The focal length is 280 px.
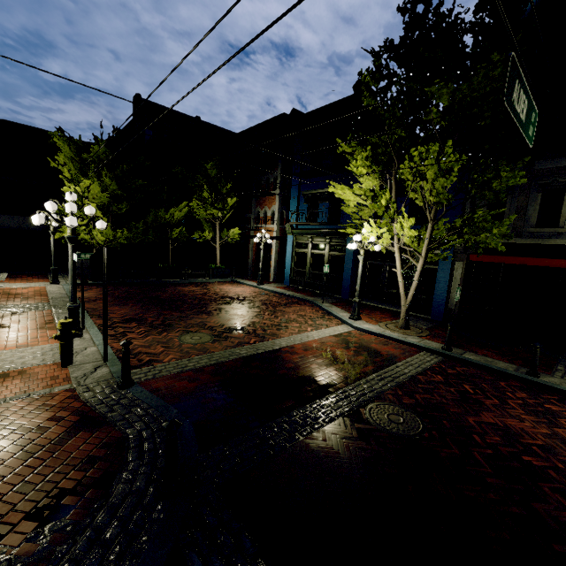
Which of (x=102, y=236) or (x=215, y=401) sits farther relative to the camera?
(x=102, y=236)

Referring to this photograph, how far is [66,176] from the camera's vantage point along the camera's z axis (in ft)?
47.8

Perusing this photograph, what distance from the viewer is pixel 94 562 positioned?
2.51 meters

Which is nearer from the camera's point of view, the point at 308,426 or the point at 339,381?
the point at 308,426

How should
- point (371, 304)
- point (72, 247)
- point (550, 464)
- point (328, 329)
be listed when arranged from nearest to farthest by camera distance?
point (550, 464) < point (72, 247) < point (328, 329) < point (371, 304)

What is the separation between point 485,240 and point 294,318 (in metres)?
6.92

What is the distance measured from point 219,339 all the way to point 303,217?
12497mm

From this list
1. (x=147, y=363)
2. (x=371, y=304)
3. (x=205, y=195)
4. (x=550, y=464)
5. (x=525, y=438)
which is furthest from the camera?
(x=205, y=195)

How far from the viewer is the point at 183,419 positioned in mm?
4555

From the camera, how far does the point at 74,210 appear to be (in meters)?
6.75

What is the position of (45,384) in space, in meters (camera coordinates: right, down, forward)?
(-4.32, 1.84, 5.15)

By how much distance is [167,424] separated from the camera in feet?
10.3

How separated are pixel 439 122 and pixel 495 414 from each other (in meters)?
8.48

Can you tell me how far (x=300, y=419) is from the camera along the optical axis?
16.0ft

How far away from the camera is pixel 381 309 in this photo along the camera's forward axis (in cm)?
1407

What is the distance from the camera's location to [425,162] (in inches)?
349

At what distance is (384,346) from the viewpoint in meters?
9.00

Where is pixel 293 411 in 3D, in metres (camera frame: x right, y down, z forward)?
(0.18, 2.31, 5.08)

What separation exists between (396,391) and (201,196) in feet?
55.8

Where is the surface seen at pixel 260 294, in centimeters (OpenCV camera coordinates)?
(-130, 69, 1627)

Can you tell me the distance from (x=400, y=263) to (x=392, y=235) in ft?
4.45

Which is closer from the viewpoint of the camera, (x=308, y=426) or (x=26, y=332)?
(x=308, y=426)

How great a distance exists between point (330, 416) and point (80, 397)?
4282 millimetres
